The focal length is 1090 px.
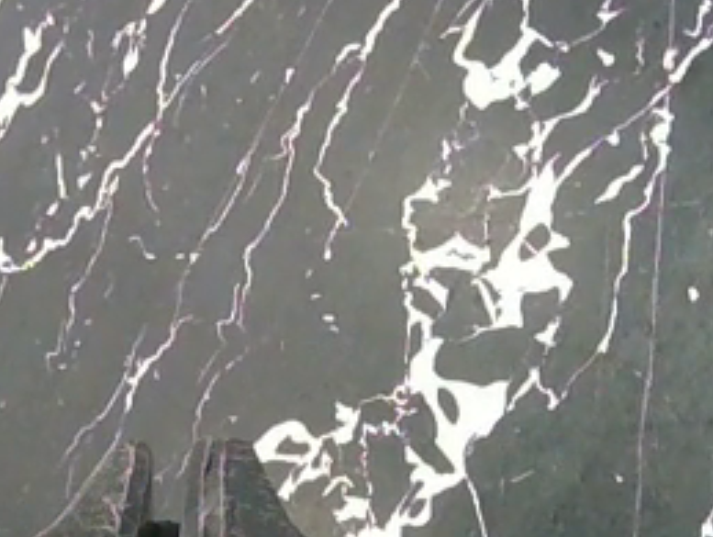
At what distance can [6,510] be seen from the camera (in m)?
0.330

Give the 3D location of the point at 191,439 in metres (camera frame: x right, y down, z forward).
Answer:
(-0.046, 0.048, 0.298)

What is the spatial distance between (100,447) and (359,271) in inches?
3.88

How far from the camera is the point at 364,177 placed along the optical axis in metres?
0.291

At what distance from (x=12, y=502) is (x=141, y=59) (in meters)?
0.149

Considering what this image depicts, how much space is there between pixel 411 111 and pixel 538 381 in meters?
0.082

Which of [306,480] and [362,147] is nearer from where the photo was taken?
[306,480]

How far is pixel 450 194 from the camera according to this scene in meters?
0.275

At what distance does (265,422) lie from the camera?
0.286 metres

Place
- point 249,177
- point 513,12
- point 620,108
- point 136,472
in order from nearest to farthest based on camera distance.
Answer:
point 136,472 < point 620,108 < point 513,12 < point 249,177

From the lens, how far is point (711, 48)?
0.250 metres

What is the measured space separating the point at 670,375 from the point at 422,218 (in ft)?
0.244

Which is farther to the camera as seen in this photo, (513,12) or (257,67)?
(257,67)

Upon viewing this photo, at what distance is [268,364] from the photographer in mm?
291

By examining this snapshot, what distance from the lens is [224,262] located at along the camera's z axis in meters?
0.309

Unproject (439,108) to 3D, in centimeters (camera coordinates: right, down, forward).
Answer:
(2.0, -4.0, 28.4)

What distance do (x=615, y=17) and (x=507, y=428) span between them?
0.099 m

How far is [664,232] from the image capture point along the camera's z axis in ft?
0.798

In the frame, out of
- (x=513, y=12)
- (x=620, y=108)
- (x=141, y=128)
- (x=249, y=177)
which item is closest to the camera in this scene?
(x=620, y=108)

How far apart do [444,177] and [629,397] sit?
74mm

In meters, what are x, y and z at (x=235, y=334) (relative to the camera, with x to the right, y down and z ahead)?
(-0.034, 0.019, 0.300)

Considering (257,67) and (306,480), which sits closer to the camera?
(306,480)

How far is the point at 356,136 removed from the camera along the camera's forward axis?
29.7cm
